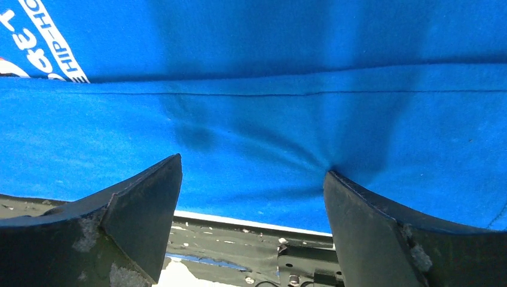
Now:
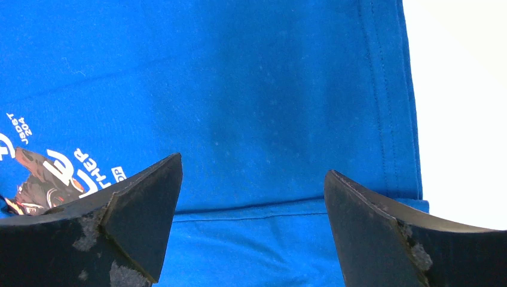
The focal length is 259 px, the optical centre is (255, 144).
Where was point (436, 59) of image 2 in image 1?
out of view
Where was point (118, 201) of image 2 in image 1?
on the gripper
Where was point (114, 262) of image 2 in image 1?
on the gripper
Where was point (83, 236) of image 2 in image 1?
on the gripper
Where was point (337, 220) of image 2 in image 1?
on the gripper
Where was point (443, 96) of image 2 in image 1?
out of view
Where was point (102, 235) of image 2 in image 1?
on the gripper
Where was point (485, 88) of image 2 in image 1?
out of view
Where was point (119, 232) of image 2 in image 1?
on the gripper
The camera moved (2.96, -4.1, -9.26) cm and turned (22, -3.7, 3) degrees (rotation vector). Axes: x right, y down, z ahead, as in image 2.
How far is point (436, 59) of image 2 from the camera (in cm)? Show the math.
Match in image 1: out of view, so can't triangulate
Depth ≈ 14.6 cm
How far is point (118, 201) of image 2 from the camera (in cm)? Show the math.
Match in image 1: it moves with the camera, so can't triangulate
Depth ≈ 8.7 cm
